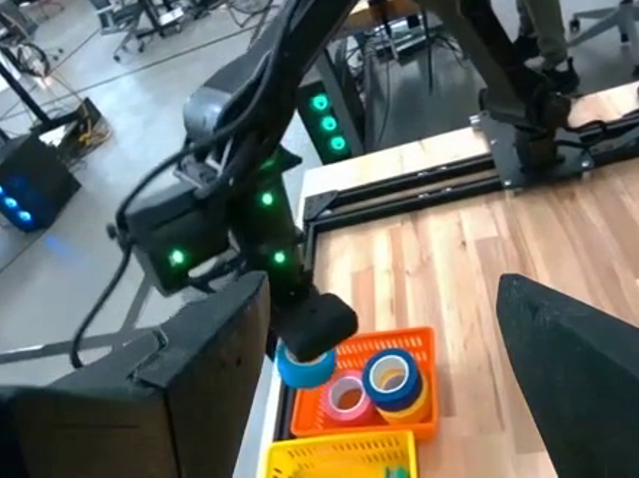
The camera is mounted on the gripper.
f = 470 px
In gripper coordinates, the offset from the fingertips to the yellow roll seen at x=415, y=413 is 6 cm to the right, 29 cm down and 28 cm forward.
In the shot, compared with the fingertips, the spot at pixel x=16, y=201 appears higher.
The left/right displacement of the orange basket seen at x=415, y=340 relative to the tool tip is 7 cm to the right.
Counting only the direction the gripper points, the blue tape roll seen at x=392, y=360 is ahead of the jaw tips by 33 cm.
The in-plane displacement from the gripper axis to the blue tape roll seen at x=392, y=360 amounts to 4 cm to the right and 26 cm down.
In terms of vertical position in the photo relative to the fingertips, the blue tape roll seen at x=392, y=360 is further down.
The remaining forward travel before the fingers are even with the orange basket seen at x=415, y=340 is 35 cm.
